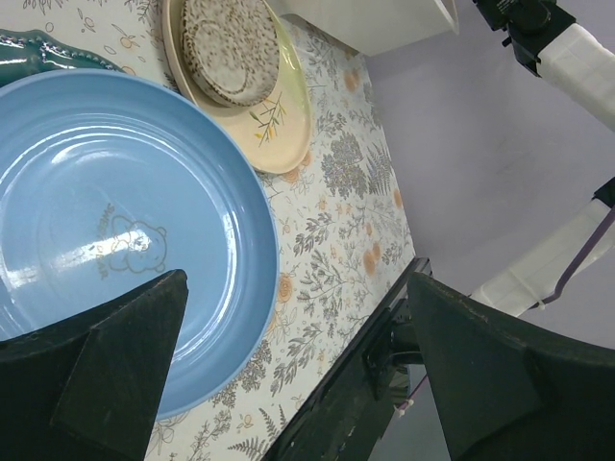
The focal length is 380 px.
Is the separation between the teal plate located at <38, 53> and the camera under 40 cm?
Yes.
